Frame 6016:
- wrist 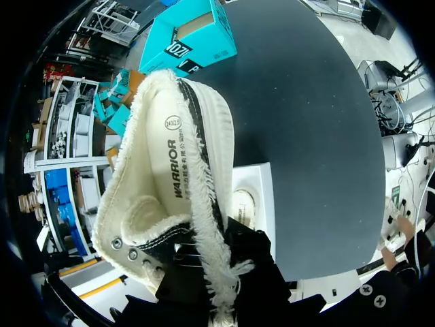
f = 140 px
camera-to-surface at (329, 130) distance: 11 in
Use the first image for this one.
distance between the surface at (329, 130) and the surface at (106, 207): 16 in
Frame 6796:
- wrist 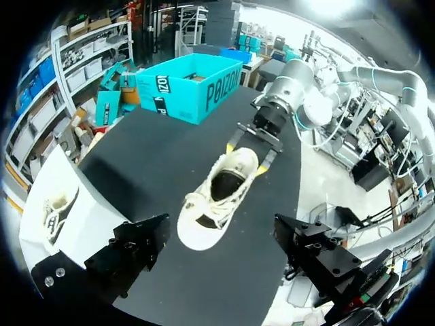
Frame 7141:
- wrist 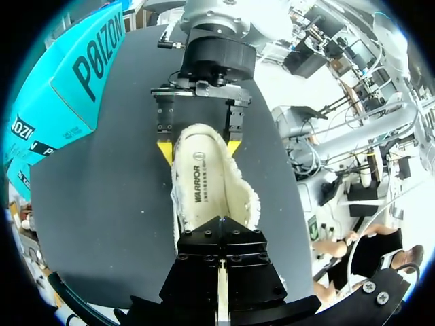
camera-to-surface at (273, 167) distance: 11 in
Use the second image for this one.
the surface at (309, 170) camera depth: 58 in
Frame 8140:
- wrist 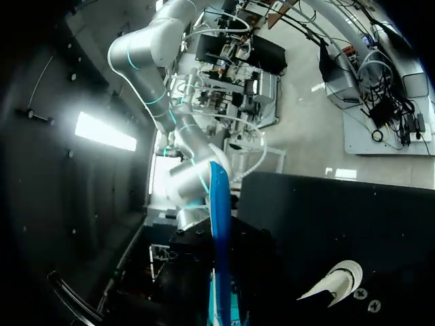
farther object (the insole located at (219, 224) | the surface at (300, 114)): the surface at (300, 114)
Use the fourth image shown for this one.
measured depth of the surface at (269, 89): 62 in
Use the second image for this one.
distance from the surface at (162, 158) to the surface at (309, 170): 64 in
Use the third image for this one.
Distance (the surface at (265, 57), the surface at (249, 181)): 76 in
